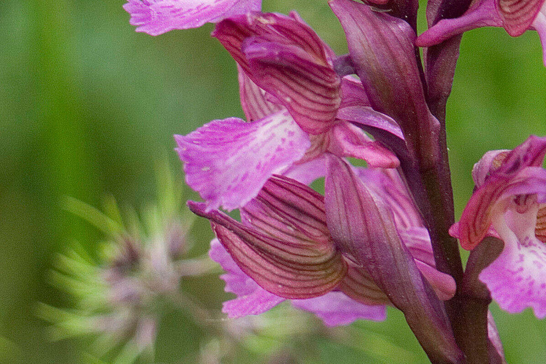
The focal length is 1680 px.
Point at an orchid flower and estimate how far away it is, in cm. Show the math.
Position in the image: (312, 253)
Opposite edges: (212, 247), (452, 281)
Apparent span = √((452 - 212)² + (281 - 247)²) = 242 px
True span ≈ 2.2 cm
Depth = focal length × true span / apparent span = 1680 × 2.2 / 242 = 15.3 cm
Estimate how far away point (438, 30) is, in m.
0.15
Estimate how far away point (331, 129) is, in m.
0.15
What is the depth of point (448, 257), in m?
0.15
